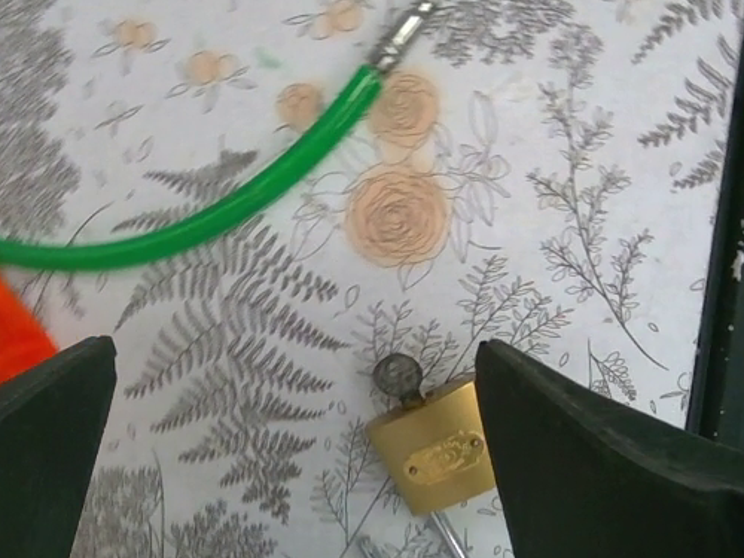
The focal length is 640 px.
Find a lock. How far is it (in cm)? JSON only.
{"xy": [426, 436], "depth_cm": 23.9}
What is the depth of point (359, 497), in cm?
26.4
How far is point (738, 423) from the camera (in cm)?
23.1
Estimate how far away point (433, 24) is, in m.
0.240
